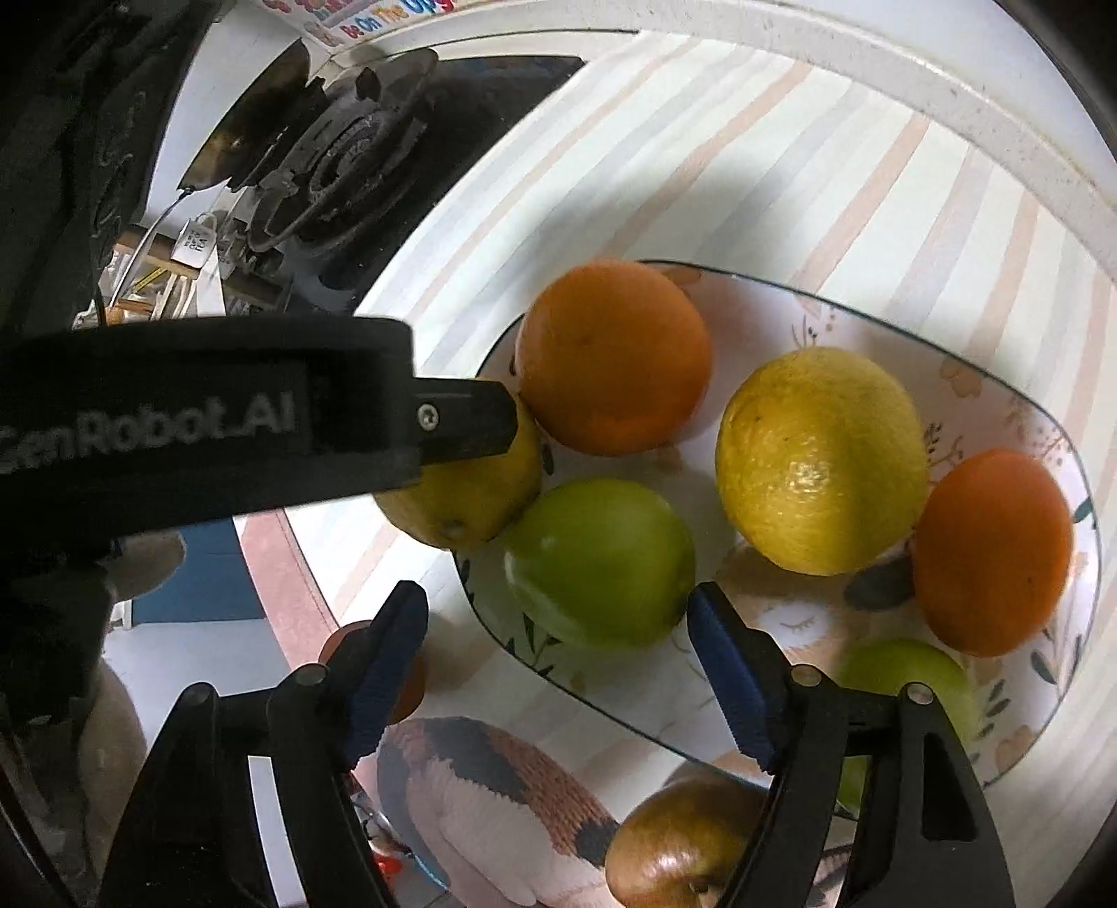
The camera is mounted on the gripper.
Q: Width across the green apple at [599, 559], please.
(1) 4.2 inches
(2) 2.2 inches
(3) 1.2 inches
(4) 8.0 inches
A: 2
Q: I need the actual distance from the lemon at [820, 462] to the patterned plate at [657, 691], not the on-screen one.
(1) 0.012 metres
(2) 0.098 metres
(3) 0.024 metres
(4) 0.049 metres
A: 2
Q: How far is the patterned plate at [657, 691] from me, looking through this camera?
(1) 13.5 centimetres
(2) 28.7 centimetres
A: 1
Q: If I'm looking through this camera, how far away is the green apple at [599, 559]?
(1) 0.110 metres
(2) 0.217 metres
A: 1
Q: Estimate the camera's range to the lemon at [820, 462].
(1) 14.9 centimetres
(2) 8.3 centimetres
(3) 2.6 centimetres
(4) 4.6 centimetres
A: 2
